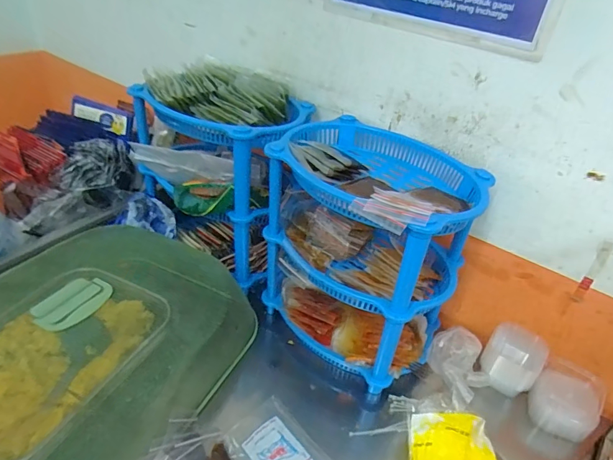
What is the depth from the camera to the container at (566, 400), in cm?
61.0
